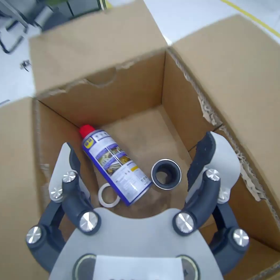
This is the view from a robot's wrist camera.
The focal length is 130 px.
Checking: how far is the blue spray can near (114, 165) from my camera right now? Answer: 23.1 cm
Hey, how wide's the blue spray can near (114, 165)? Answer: 5.8 cm
